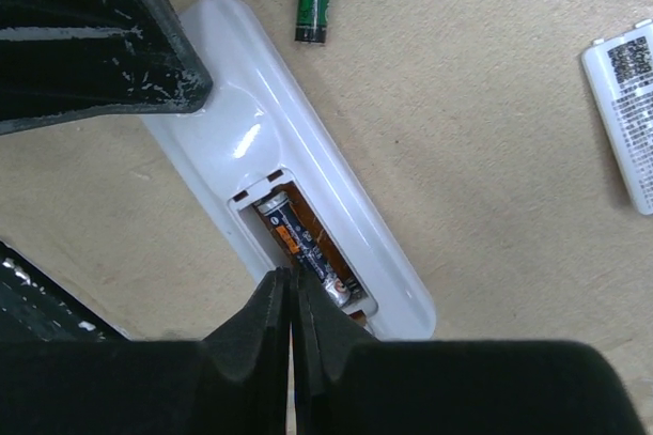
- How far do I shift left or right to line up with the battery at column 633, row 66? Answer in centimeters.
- Looks like 10.3 cm to the right.
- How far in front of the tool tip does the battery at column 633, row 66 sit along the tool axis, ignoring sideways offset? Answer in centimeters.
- 3.9 cm ahead.
